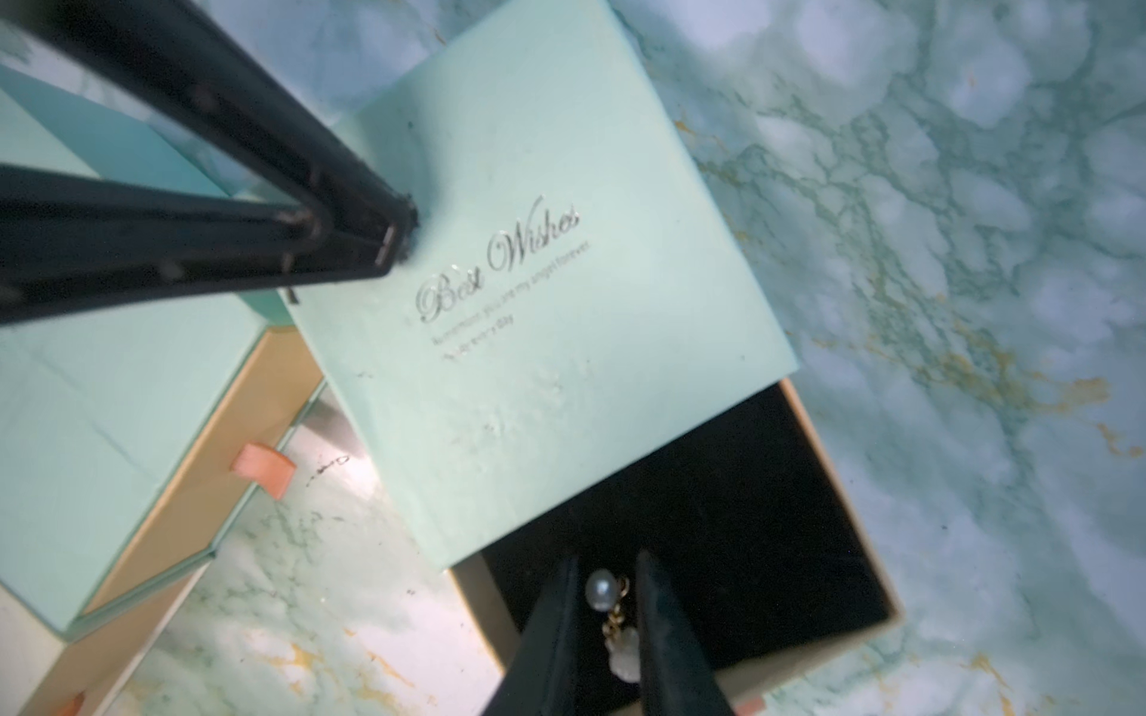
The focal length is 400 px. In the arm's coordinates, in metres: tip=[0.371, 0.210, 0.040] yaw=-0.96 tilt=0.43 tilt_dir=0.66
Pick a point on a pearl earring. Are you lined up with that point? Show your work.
Pearl earring: at (601, 586)
Going straight down, the gripper lands at: (597, 578)
Error right in the image ≈ 0.000 m
Error up in the image ≈ -0.001 m
Image right, in the arm's axes = (cos(yaw), sin(yaw)) = (cos(-0.96), sin(-0.96)) = (0.574, -0.819)
Image up, in the arm's axes = (-sin(yaw), cos(yaw)) = (0.819, 0.574)
Move = error right × image right + error up × image up = 0.000 × (0.574, -0.819) + (-0.001) × (0.819, 0.574) = (-0.001, -0.001) m
Goal = tip + move = (0.371, 0.210) + (-0.001, -0.001) = (0.370, 0.209) m
Distance to move = √((-0.001)² + (-0.001)²) = 0.001 m
Lined up (within 0.02 m)? 0.001 < 0.02, so yes
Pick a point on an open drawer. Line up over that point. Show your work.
Open drawer: at (774, 526)
Going straight down, the gripper lands at: (597, 578)
Error right in the image ≈ 0.039 m
Error up in the image ≈ 0.014 m
Image right, in the arm's axes = (cos(yaw), sin(yaw)) = (cos(-0.96), sin(-0.96)) = (0.574, -0.819)
Image up, in the arm's axes = (-sin(yaw), cos(yaw)) = (0.819, 0.574)
Move = error right × image right + error up × image up = 0.039 × (0.574, -0.819) + 0.014 × (0.819, 0.574) = (0.034, -0.024) m
Goal = tip + move = (0.371, 0.210) + (0.034, -0.024) = (0.405, 0.186) m
Distance to move = √(0.034² + (-0.024)²) = 0.042 m
Lined up to begin with (within 0.02 m)? 0.042 ≥ 0.02, so no
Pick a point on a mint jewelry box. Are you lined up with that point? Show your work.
Mint jewelry box: at (526, 347)
Going straight down, the gripper lands at: (597, 578)
Error right in the image ≈ -0.015 m
Error up in the image ≈ 0.051 m
Image right, in the arm's axes = (cos(yaw), sin(yaw)) = (cos(-0.96), sin(-0.96)) = (0.574, -0.819)
Image up, in the arm's axes = (-sin(yaw), cos(yaw)) = (0.819, 0.574)
Move = error right × image right + error up × image up = -0.015 × (0.574, -0.819) + 0.051 × (0.819, 0.574) = (0.033, 0.042) m
Goal = tip + move = (0.371, 0.210) + (0.033, 0.042) = (0.404, 0.252) m
Distance to move = √(0.033² + 0.042²) = 0.053 m
Lined up (within 0.02 m)? 0.053 ≥ 0.02, so no
